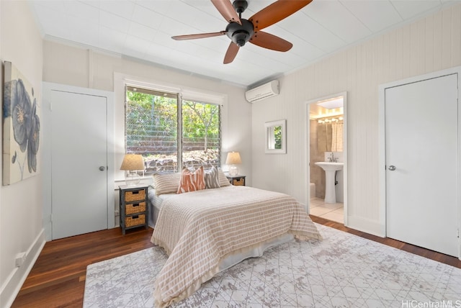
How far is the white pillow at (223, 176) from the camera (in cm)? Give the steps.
Opposite edges: (218, 167), (228, 186)
True size ≈ 36.7 cm
Size in pixels = √((228 − 218)² + (186 − 167)²) = 21 px
Focal length ≈ 200 px
Distance = focal length × true size ÷ size in pixels = 200 × 36.7 ÷ 21 = 349.5 cm
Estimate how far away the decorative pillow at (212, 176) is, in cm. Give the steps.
Opposite edges: (212, 166), (212, 188)
True size ≈ 36.8 cm
Size in pixels = 188 − 166 = 22 px
Distance = focal length × true size ÷ size in pixels = 200 × 36.8 ÷ 22 = 334.5 cm
